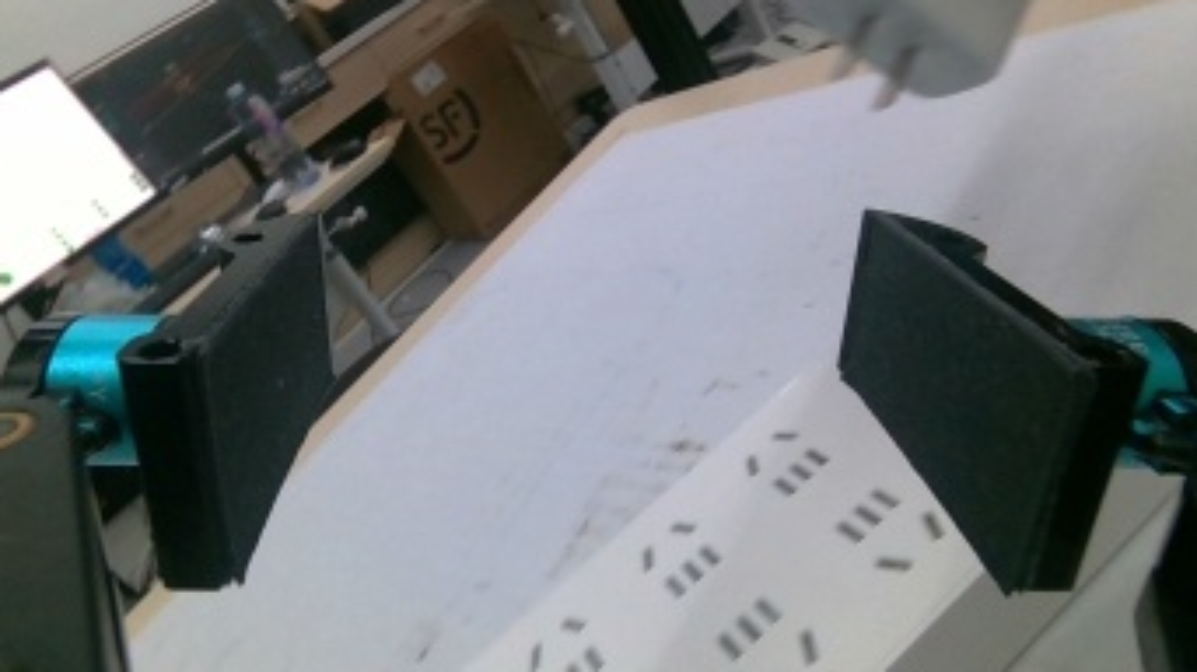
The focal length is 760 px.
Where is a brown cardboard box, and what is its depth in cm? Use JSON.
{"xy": [481, 148], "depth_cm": 281.9}
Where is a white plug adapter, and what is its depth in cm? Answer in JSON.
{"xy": [922, 15], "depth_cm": 15.8}
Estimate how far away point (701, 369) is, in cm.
33.2
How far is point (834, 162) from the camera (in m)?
0.416
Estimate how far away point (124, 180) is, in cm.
163.1
